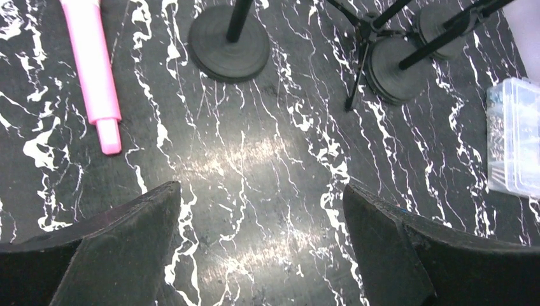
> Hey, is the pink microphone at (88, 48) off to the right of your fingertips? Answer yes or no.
no
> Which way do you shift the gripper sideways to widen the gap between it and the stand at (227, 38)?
right
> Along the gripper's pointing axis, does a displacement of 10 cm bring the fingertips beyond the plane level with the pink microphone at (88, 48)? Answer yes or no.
no
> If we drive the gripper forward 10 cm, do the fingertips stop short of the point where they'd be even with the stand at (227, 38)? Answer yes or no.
yes
